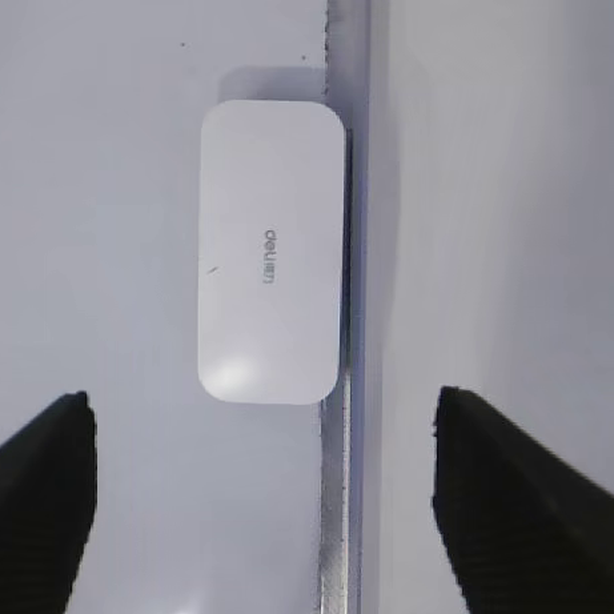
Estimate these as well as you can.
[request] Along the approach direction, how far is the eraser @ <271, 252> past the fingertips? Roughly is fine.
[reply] Something like 16 cm.
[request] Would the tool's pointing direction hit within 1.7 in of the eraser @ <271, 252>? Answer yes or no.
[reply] yes
